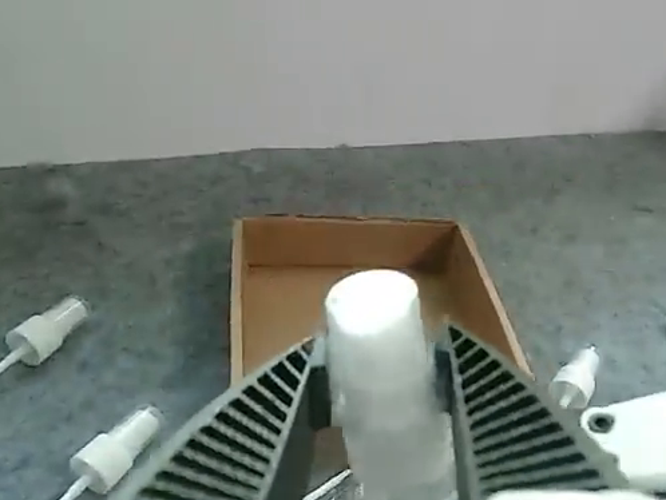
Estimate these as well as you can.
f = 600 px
Okay, the surface at 272,391 versus the surface at 248,118: which one's closer to the camera?
surface at 272,391

Judge whether the surface at 563,11 lies more than 30 inches away from the camera.
No

What's the camera depth reading for the surface at 587,226, in inches? Round it. Just the number.
20

Who's closer to the camera, the surface at 207,476 or the surface at 375,186?
surface at 207,476

The surface at 272,391 and the surface at 207,476: distance, in inches? Round it. Just the number.
1

The surface at 248,118 to the surface at 375,186, how far, in inches? Round it. Just the number.
5

What's the camera's distance to the surface at 368,241, in inches? Round it. Just the number.
16

